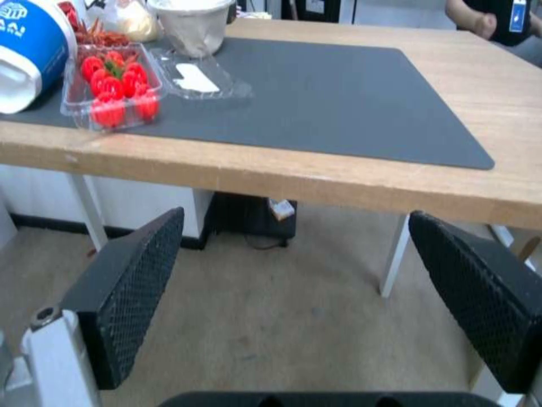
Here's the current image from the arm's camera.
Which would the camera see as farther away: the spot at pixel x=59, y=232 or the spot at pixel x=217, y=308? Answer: spot at pixel x=59, y=232
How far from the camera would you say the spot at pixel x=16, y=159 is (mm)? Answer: 282
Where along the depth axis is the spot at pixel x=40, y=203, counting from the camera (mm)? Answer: 1206
